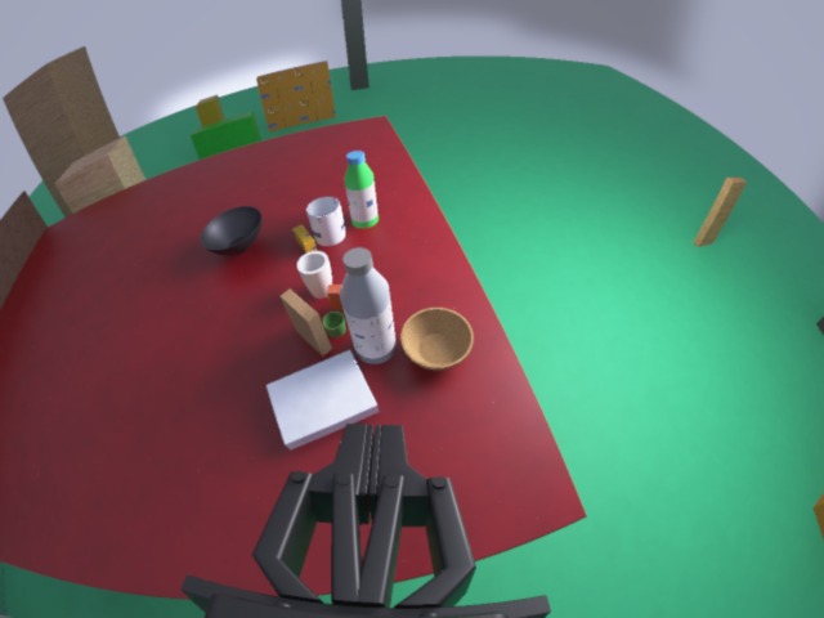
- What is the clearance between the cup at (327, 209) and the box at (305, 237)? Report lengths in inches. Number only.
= 0.3
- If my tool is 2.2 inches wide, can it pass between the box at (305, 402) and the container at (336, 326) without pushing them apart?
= no
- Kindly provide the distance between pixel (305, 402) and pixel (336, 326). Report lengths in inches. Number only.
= 5.2
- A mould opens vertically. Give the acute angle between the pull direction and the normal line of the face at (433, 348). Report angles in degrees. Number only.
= 0
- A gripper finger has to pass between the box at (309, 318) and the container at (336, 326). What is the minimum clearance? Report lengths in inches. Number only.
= 0.4
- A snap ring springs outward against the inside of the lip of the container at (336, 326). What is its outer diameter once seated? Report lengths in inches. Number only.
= 1.1
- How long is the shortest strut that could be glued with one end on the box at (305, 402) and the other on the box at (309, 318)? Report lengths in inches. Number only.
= 0.9
